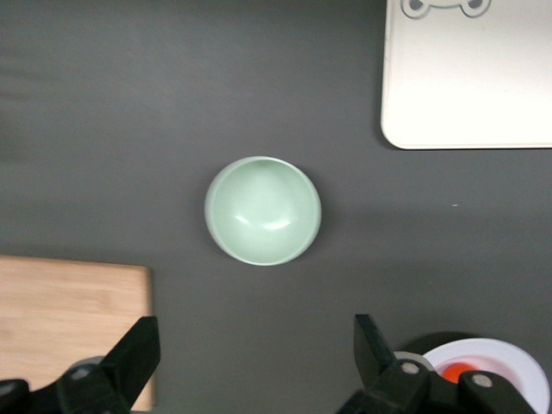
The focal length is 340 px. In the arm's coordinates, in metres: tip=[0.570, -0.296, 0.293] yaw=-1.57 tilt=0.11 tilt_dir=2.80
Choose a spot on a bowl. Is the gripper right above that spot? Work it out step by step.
Bowl: pixel (263, 210)
Going straight down, the gripper lands at: (279, 215)
Gap right in the picture: about -0.021 m
Gap up in the picture: about 0.008 m
Picture right, in the arm's axes = (cos(yaw), sin(yaw)) = (cos(-1.57), sin(-1.57)) = (0.001, -1.000)
Picture up, in the arm's axes = (-sin(yaw), cos(yaw)) = (1.000, 0.001)
Move = gap right * picture right + gap up * picture up = -0.021 * (0.001, -1.000) + 0.008 * (1.000, 0.001) = (0.008, 0.021) m
New position = tip + move = (0.570, -0.296) + (0.008, 0.021) = (0.578, -0.275) m
Length of the move = sqrt(0.008^2 + 0.021^2) = 0.022 m
Lined up (within 0.02 m)? 0.022 >= 0.02, so no
